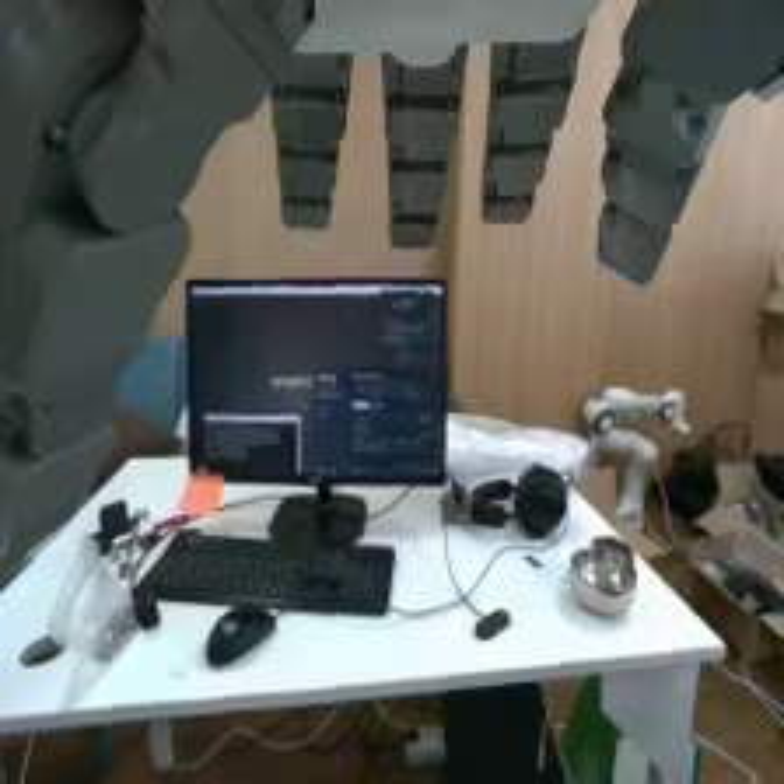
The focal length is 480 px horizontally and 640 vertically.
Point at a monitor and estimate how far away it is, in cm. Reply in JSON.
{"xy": [323, 386], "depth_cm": 101.0}
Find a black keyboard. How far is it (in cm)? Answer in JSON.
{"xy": [197, 568], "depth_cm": 87.5}
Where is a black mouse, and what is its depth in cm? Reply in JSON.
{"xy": [239, 631], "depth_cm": 71.2}
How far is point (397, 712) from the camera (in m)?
1.61
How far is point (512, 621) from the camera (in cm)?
79.3
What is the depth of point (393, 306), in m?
1.00
